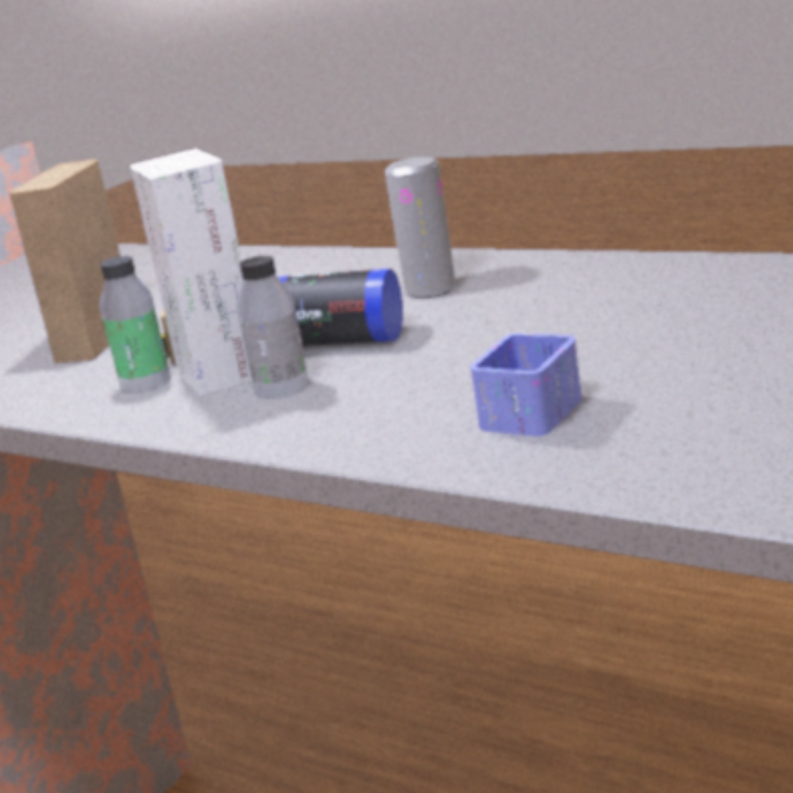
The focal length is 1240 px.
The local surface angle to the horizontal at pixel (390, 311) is 89 deg.
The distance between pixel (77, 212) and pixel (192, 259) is 8.9 in.
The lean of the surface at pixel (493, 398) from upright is 0 deg.
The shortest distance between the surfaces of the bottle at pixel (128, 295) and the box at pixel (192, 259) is 0.3 in.
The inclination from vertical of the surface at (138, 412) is 90 deg.
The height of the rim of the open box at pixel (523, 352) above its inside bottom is 1.8 in.
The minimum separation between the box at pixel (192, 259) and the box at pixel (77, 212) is 4.9 in.
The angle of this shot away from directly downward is 68 deg.
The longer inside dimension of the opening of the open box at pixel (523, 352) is 2.7 in.
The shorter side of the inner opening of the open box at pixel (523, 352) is 2.0 in.
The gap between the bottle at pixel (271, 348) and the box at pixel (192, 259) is 0.5 in.
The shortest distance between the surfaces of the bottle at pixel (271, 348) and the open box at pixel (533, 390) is 7.3 in.
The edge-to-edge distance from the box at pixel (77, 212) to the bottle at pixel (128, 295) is 3.4 in.
